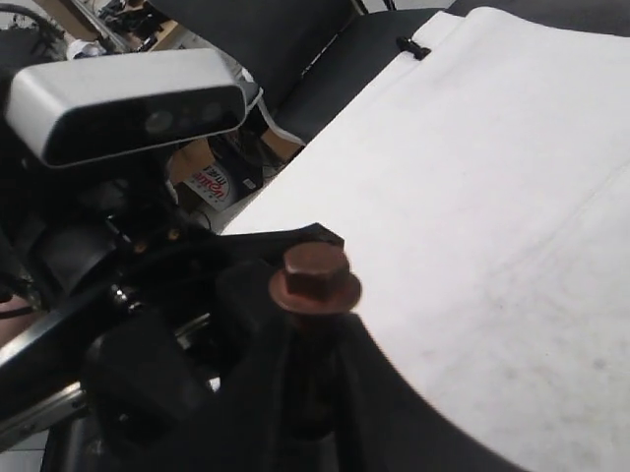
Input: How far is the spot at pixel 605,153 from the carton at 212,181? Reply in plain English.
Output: The carton at 212,181 lies at a distance from the spot at pixel 605,153 of about 173.8 cm.
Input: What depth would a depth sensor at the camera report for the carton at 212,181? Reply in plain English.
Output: The carton at 212,181 has a depth from the camera of 203.2 cm.
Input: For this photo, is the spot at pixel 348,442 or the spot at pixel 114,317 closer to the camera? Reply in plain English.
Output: Of the spot at pixel 348,442 and the spot at pixel 114,317, nearest the camera position is the spot at pixel 348,442.
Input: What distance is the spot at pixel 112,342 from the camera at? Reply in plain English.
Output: The camera is separated from the spot at pixel 112,342 by 14.0 cm.
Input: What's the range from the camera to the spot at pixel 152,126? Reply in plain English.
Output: From where the picture was taken, the spot at pixel 152,126 is about 15.5 cm away.
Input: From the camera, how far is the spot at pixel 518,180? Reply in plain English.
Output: From the lens, the spot at pixel 518,180 is about 48.7 cm away.
